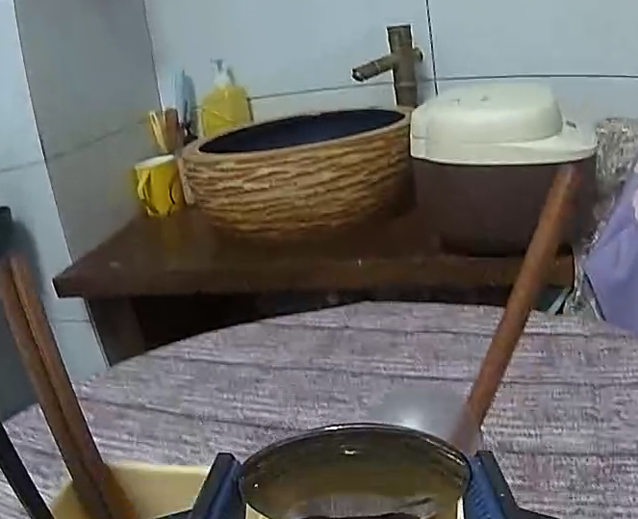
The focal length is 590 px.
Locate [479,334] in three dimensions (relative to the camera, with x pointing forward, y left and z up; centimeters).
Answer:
(53.3, -14.9, -6.9)

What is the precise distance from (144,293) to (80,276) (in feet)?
0.40

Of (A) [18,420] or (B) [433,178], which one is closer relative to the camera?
(A) [18,420]

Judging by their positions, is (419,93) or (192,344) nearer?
(192,344)

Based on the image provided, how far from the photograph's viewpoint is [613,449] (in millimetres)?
359

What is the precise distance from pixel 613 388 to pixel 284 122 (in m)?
0.81

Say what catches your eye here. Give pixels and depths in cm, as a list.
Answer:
- round metal ladle bowl (354, 476): 11.3 cm
- brown chopsticks (56, 389): 19.3 cm
- wooden-handled spoon (523, 312): 16.5 cm

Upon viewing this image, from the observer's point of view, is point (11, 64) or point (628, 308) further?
point (11, 64)

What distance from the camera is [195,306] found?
42.04 inches

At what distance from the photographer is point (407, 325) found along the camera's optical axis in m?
0.57

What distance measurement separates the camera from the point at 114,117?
109.5 centimetres

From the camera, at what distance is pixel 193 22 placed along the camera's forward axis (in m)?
1.17

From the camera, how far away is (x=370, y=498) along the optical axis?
114mm

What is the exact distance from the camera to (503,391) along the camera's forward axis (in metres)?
0.45

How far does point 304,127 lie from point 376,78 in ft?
0.60

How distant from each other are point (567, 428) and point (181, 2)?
3.690 ft

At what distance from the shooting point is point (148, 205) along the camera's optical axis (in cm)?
114.1

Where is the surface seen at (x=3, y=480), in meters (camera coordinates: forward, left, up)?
(0.425, 0.271, -0.180)
